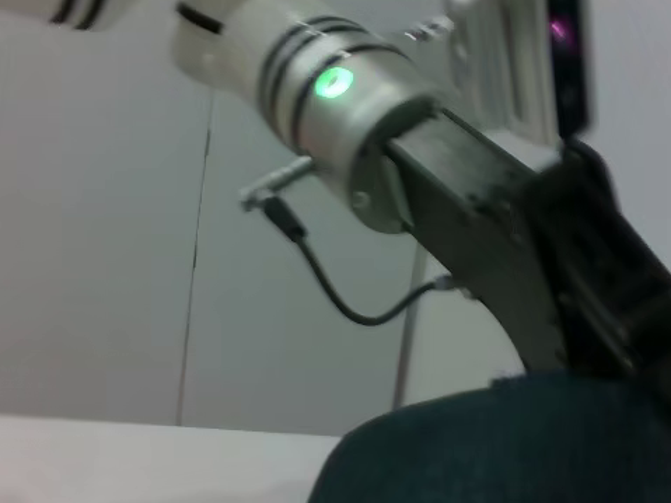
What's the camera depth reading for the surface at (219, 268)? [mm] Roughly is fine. The depth is 1176 millimeters.
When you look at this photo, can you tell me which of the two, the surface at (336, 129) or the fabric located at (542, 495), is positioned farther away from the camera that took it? The surface at (336, 129).
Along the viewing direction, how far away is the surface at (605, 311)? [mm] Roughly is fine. The surface at (605, 311) sits about 219 millimeters away.
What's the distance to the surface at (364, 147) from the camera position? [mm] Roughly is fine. Roughly 297 millimeters.
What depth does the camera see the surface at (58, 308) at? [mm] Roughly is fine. Looks like 1174 millimeters.
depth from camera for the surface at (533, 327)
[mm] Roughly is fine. I'd say 255 millimeters.
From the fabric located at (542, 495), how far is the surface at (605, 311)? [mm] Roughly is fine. It's about 63 millimeters.
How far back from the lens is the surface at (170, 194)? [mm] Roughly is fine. Somewhere near 1159 millimeters.
